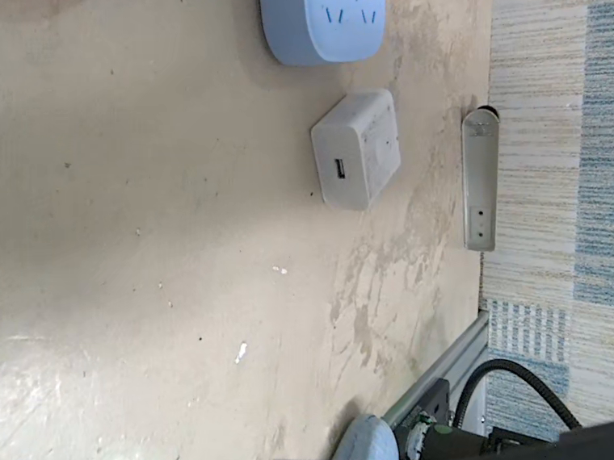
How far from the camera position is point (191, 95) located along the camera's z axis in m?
0.23

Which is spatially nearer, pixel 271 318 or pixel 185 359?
pixel 185 359

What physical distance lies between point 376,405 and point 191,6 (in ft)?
1.09

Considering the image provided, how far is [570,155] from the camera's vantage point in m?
0.71

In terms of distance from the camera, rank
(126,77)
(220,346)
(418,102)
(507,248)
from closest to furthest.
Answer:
(126,77) → (220,346) → (418,102) → (507,248)

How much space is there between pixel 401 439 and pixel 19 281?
0.39m

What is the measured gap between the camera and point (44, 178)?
176 millimetres

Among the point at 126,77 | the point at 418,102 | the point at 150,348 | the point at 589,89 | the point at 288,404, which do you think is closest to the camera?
the point at 126,77

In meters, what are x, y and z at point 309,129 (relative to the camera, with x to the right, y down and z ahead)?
(-0.001, -0.057, 0.324)

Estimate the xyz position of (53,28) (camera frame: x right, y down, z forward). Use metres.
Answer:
(-0.086, -0.064, 0.173)

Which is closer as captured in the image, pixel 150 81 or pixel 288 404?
pixel 150 81

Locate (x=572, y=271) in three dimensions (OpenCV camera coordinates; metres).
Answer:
(0.332, 0.046, 0.729)

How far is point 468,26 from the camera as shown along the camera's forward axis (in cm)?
59.8

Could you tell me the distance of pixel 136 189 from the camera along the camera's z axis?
0.21m

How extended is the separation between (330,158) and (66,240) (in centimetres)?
17.8

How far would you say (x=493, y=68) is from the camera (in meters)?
0.74

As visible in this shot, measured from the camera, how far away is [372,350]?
0.43 meters

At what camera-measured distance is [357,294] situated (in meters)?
0.40

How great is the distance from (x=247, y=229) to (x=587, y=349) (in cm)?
61.2

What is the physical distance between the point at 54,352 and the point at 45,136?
0.07 meters

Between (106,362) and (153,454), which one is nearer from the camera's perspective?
(106,362)

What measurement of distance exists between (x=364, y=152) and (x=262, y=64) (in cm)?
8.1

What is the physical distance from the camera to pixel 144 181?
0.706ft
